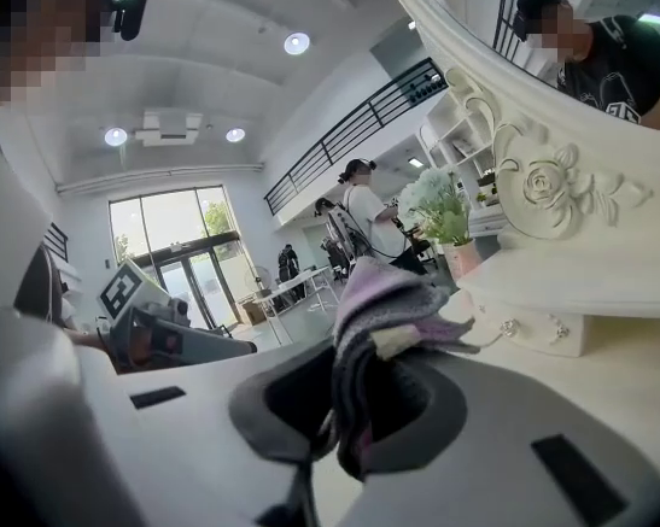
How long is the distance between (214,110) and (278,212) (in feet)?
10.979

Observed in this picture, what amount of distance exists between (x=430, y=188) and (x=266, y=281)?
5.421 m

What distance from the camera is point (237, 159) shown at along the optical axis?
4852mm

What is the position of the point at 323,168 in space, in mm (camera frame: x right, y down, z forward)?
(-183, -2314, 4097)

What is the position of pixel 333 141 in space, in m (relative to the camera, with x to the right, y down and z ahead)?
(0.031, -2.823, 3.705)

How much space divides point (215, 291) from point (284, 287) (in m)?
3.185

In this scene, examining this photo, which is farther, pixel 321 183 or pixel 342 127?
pixel 321 183

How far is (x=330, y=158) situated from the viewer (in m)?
3.829

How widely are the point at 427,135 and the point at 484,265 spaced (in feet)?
6.753

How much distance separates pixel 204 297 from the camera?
4369 mm

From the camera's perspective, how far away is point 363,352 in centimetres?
8.2

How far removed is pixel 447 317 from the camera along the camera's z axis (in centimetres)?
31.8

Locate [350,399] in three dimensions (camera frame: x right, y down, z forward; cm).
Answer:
(1.0, 7.6, 9.0)

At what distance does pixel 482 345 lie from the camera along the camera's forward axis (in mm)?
206

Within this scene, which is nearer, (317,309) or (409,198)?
(409,198)

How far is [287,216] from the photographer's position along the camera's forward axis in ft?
17.129

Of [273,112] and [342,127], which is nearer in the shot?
[342,127]

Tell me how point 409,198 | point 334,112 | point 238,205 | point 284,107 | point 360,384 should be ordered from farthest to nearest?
point 238,205
point 284,107
point 334,112
point 409,198
point 360,384

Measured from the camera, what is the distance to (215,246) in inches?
185.45

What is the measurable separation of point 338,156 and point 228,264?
13.453 feet

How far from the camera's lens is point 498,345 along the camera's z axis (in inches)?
7.29

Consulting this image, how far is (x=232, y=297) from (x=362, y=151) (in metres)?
4.941

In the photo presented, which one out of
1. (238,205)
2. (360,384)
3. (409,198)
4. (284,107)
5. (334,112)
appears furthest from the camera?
(238,205)
